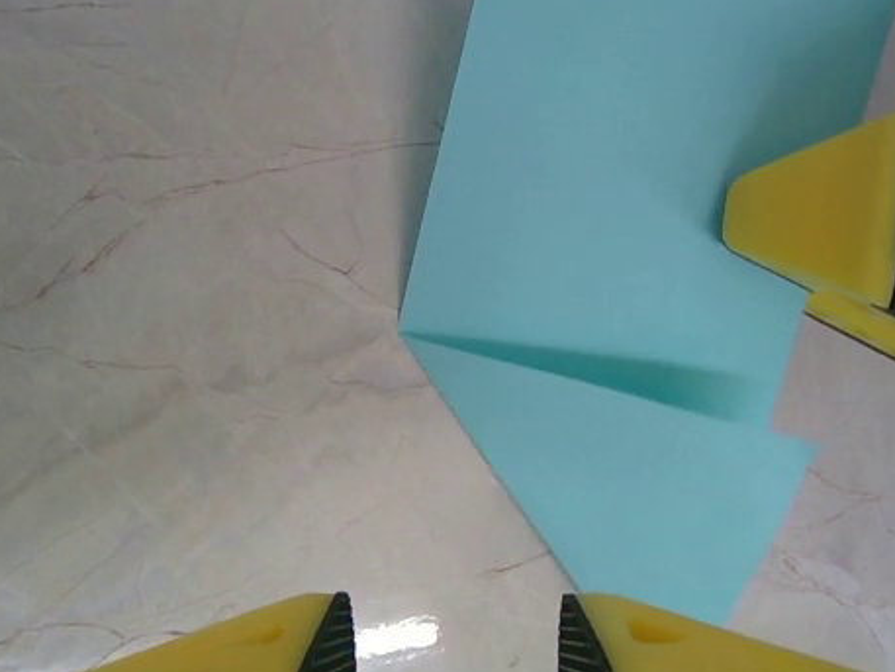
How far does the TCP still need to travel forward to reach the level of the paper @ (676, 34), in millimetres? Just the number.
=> 100
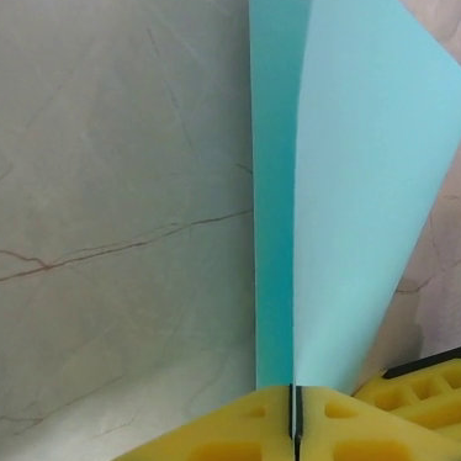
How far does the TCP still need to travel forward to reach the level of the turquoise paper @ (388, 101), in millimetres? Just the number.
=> 63
